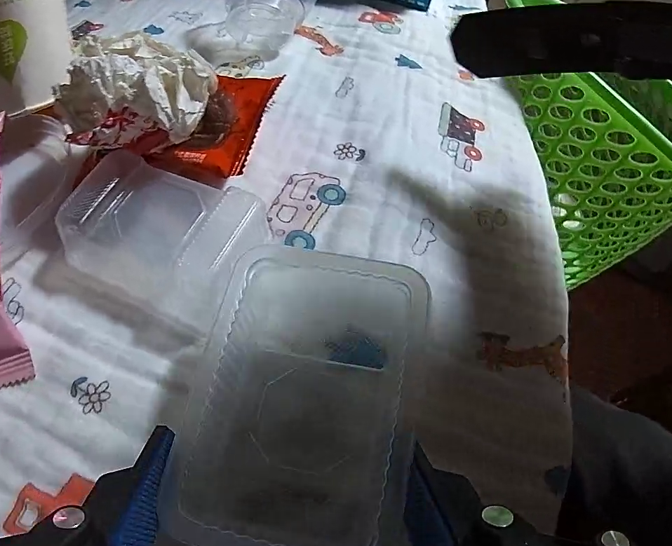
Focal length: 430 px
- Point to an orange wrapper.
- 224,129
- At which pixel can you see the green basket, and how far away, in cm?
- 610,150, 26.4 cm
